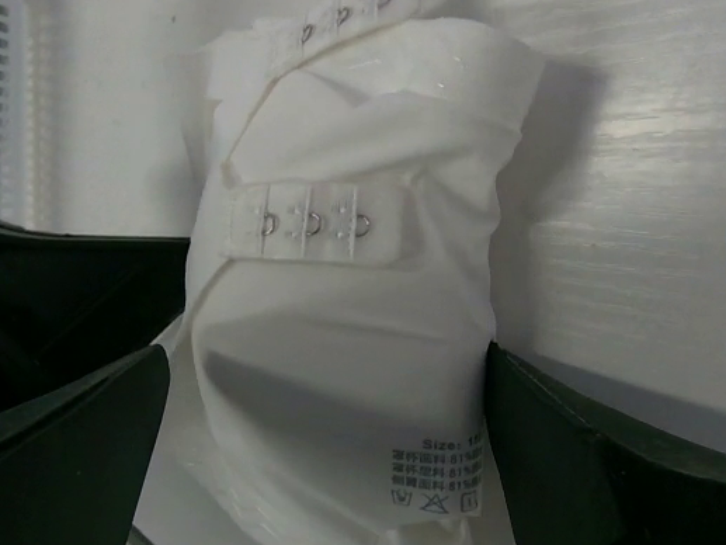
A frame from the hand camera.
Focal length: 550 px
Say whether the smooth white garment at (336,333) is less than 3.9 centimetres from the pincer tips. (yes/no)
Yes
